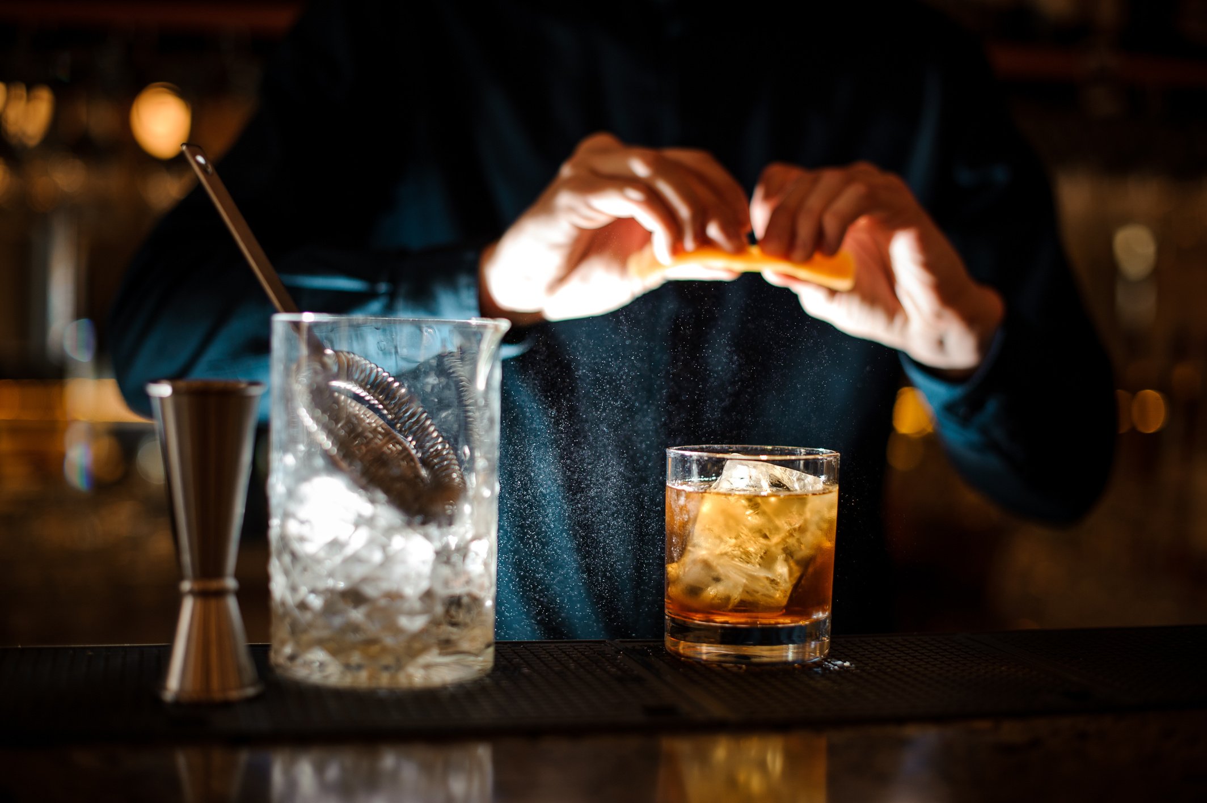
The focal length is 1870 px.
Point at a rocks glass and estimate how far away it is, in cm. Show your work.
Location: (750, 552)
Edges: (747, 660), (755, 446)
Apparent size = sqrt((755 - 747)^2 + (660 - 446)^2) = 214 px
Actual size: about 8.6 cm
Distance = focal length * actual size / apparent size = 1870 * 8.6 / 214 = 75.1 cm
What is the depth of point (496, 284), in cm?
90.9
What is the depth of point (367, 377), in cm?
70.1
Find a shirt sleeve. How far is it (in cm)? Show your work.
Location: (1043, 322)
Edges: (963, 40), (1054, 518)
Apparent size = sqrt((1054 - 963)^2 + (518 - 40)^2) = 487 px
Actual size: about 30.6 cm
Distance = focal length * actual size / apparent size = 1870 * 30.6 / 487 = 117.5 cm
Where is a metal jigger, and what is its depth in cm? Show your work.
Location: (206, 531)
Edges: (204, 381), (211, 701)
Apparent size = sqrt((211 - 204)^2 + (701 - 381)^2) = 320 px
Actual size: about 11.7 cm
Distance = focal length * actual size / apparent size = 1870 * 11.7 / 320 = 68.4 cm
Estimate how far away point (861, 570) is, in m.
0.838
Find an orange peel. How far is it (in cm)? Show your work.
Location: (755, 262)
Edges: (629, 257), (853, 269)
Apparent size = sqrt((853 - 629)^2 + (269 - 257)^2) = 224 px
Actual size: about 10.1 cm
Distance = focal length * actual size / apparent size = 1870 * 10.1 / 224 = 84.3 cm
